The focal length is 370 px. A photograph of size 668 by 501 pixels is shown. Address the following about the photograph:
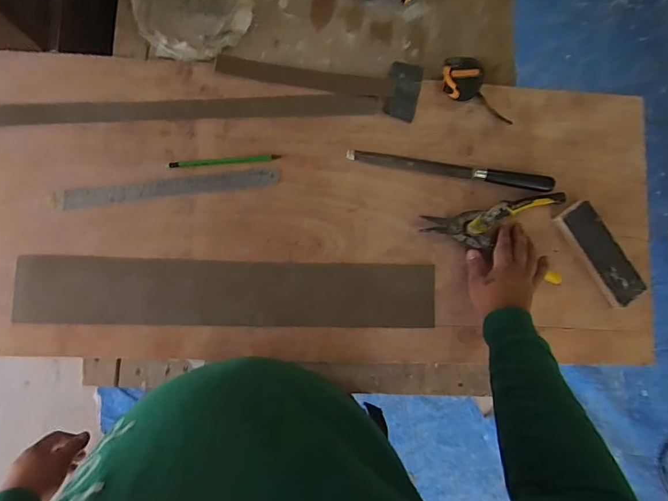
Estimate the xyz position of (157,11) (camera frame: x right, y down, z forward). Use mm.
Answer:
(-283, -382, 584)

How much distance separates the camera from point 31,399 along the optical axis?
1222mm

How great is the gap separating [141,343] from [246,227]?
9.16 inches

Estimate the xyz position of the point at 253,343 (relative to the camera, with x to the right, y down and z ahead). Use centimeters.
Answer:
(-12.3, 14.1, 56.2)

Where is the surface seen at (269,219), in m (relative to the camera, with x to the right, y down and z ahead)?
(-0.101, -0.048, 0.572)

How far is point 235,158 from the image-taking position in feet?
1.878

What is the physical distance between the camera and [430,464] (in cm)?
130.0

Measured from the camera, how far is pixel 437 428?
1.317m

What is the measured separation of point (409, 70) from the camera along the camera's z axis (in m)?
0.617

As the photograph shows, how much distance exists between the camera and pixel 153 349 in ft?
1.808

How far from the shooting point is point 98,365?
0.543m

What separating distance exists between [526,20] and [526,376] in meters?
1.523

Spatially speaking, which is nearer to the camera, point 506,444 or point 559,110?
point 506,444

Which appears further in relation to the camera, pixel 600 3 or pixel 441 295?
pixel 600 3

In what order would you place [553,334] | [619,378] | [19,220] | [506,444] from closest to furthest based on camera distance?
[506,444]
[19,220]
[553,334]
[619,378]

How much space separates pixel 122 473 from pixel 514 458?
0.392m

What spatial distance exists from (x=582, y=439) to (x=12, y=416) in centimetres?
159.7

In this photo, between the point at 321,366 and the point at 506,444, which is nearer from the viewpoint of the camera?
the point at 506,444

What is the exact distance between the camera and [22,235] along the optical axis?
0.541 m

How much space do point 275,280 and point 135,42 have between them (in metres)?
0.442

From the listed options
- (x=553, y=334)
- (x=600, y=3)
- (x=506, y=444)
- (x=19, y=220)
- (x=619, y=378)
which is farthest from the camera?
(x=600, y=3)

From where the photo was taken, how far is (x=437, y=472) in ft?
4.468

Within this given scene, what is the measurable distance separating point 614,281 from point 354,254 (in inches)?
16.25
